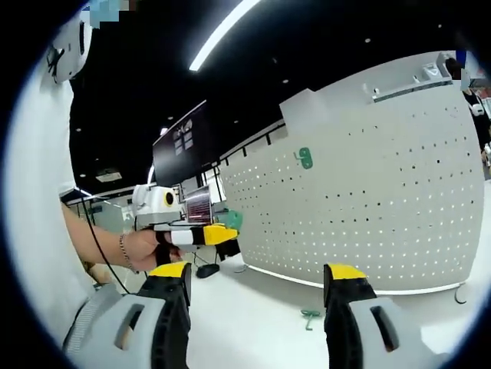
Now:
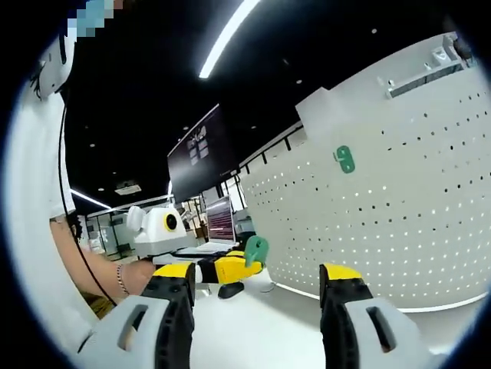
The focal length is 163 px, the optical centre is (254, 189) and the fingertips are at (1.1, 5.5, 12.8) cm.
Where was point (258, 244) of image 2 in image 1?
[233, 217]
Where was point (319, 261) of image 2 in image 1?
[290, 243]
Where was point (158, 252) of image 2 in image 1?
[158, 221]
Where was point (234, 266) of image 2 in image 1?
[218, 231]
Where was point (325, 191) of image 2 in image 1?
[295, 181]
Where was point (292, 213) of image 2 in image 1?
[266, 200]
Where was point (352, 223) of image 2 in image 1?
[320, 209]
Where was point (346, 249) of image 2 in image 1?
[314, 231]
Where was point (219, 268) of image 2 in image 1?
[207, 232]
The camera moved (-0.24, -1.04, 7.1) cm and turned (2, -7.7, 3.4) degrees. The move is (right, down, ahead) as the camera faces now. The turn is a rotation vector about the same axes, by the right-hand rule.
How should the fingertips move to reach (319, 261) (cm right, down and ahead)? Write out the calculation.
Same point in image 1: (290, 243)
Lens distortion: too large to triangulate
Estimated depth ≈ 31.4 cm
Right of the camera ≈ 14.3 cm
Down from the camera ≈ 16.0 cm
From the fingertips = (right, down, depth) − fingertips = (14.3, 16.0, 31.4) − (1.1, 5.5, 12.8) = (13.2, 10.5, 18.6) cm
Between the fingers? no
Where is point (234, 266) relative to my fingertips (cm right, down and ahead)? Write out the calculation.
Same point in image 1: (218, 231)
Lens distortion: too large to triangulate
Estimated depth ≈ 16.3 cm
Right of the camera ≈ -2.2 cm
Down from the camera ≈ 8.4 cm
From the fingertips = (right, down, depth) − fingertips = (-2.2, 8.4, 16.3) − (1.1, 5.5, 12.8) = (-3.3, 2.9, 3.5) cm
Between the fingers? no
